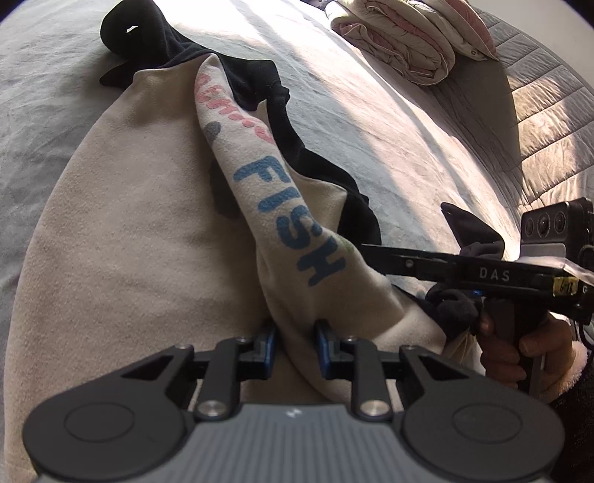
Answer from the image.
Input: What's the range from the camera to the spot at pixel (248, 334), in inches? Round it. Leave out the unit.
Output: 6
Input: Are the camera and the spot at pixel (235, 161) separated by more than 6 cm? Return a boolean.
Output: True
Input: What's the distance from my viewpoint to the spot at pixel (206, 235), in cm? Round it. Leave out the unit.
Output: 16
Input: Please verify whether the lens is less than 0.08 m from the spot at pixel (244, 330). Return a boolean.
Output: False
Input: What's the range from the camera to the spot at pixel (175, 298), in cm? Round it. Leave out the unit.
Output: 14
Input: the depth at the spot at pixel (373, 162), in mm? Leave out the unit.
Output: 325
